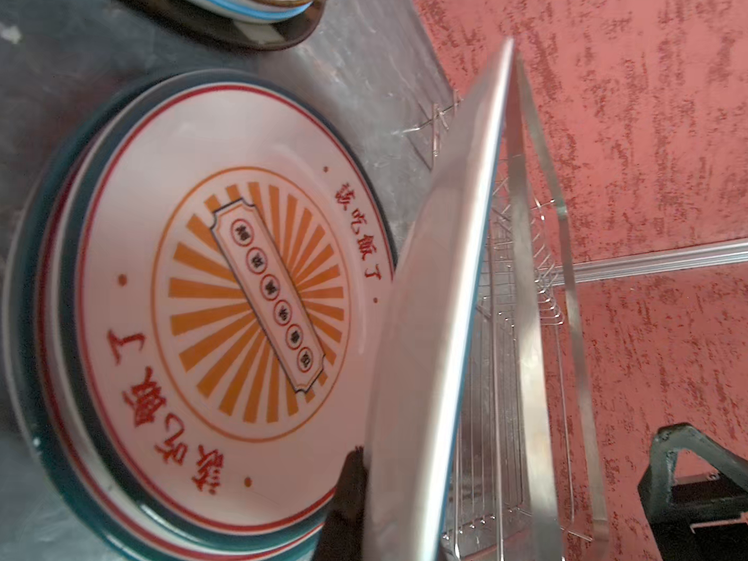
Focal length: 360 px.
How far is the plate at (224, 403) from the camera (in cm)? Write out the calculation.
True size ~ 16.3 cm
Opposite edges: (175, 528), (256, 78)
Apparent size = sqrt((256 - 175)**2 + (528 - 78)**2) = 457 px
Distance = focal length * true size / apparent size = 360 * 16.3 / 457 = 12.8 cm
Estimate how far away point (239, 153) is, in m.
0.158
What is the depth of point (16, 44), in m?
0.119
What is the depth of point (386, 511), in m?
0.067
